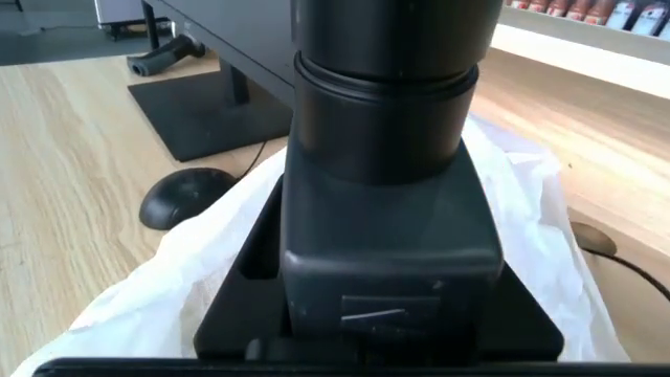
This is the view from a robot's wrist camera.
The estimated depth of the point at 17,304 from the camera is 23.8 centimetres.
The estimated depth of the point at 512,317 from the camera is 7.3 centimetres.
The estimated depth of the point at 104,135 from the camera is 41.1 centimetres.
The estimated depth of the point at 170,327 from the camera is 18.2 centimetres.
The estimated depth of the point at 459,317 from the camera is 6.7 centimetres.
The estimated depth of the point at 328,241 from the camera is 6.1 centimetres.
